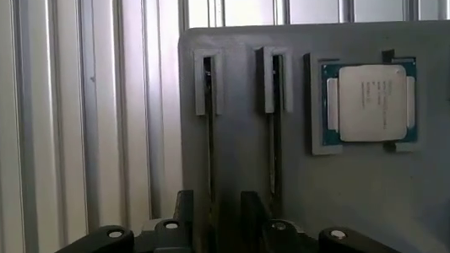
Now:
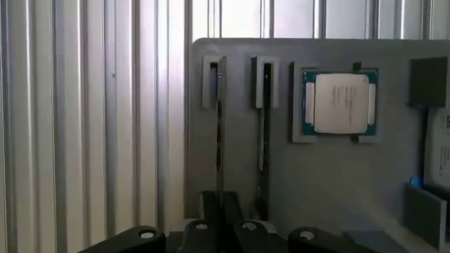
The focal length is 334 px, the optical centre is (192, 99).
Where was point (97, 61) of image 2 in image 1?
[71, 60]
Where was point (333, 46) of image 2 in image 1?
[357, 32]
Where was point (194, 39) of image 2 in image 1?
[188, 28]
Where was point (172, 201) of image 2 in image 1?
hidden
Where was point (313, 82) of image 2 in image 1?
[336, 77]
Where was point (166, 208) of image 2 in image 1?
hidden
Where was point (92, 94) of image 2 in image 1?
[66, 100]
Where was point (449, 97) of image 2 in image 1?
out of view
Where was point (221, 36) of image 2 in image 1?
[222, 25]
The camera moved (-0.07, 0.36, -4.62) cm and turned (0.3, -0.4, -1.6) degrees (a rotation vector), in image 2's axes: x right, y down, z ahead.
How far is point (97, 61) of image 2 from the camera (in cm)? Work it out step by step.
Same point in image 1: (71, 60)
Lens distortion: small
Corrected for the turn = (71, 60) rotated by (-0.3, 0.4, 1.6) degrees = (75, 59)
Disparity in x = 75 - 97 = -22 px
Pixels from centre = 75 - 192 = -117 px
Depth = (focal length * move right - pixels from centre * move ahead) / disparity = (334 * (-0.07) - (-117) * (-4.62)) / (-22) = (-23.38 - 540.54) / (-22) = -563.92 / (-22) = 25.6 cm
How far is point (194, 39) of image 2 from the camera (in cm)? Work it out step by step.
Same point in image 1: (188, 28)
Lens distortion: small
Corrected for the turn = (188, 28) rotated by (-0.3, 0.4, 1.6) degrees = (192, 30)
Disparity in y = 30 - 39 = -9 px, too small to triangulate
Estimated depth ≈ 25.0 cm
